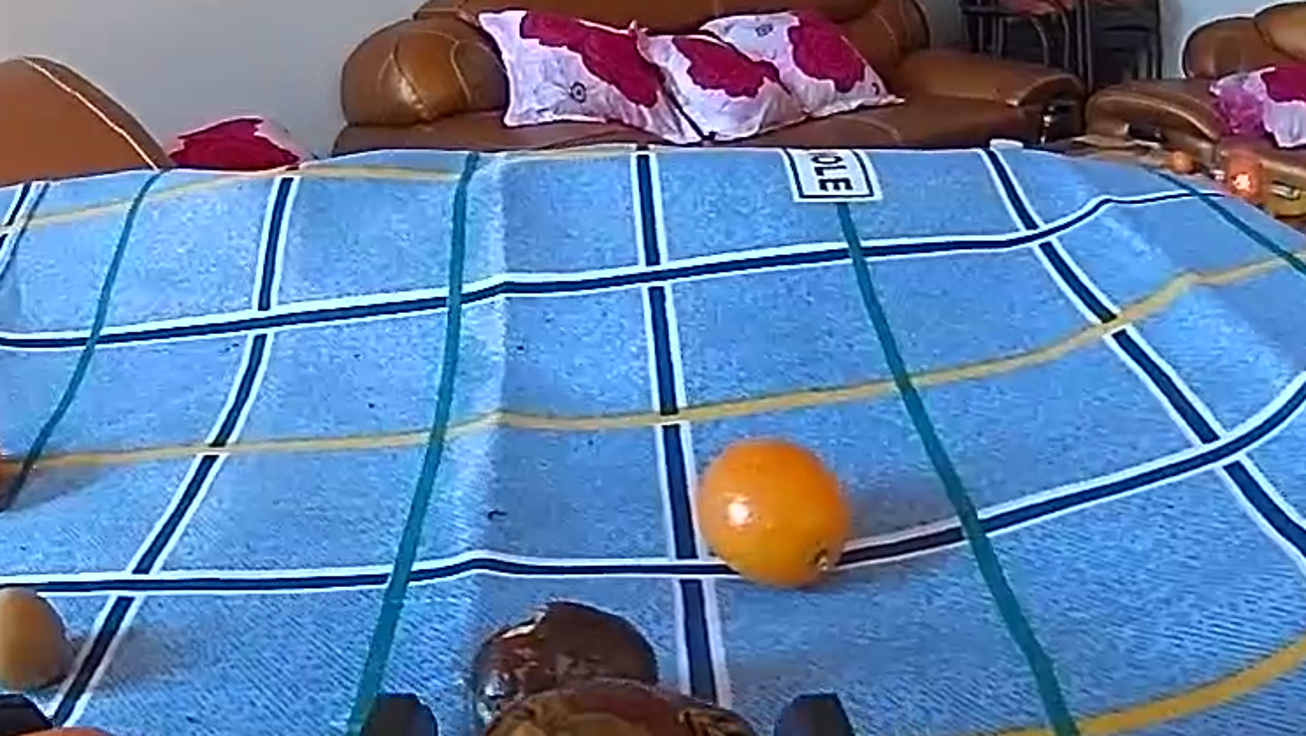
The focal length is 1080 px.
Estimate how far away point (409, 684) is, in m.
0.240
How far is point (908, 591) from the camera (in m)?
0.264
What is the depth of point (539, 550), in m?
0.290
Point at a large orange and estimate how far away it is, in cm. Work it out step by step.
Pixel: (774, 515)
Edges: (702, 476), (842, 546)
Apparent size = sqrt((842 - 702)**2 + (546 - 476)**2) = 157 px
True size ~ 4.0 cm
Distance from the camera = focal length * true size / apparent size = 1080 * 4.0 / 157 = 27.5 cm
